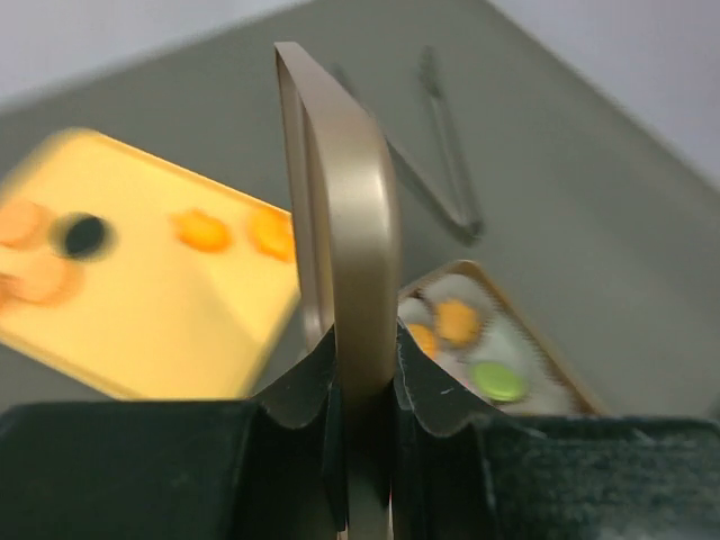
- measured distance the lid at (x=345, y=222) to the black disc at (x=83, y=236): 44 cm
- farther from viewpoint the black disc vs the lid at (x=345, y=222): the black disc
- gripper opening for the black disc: 4 cm
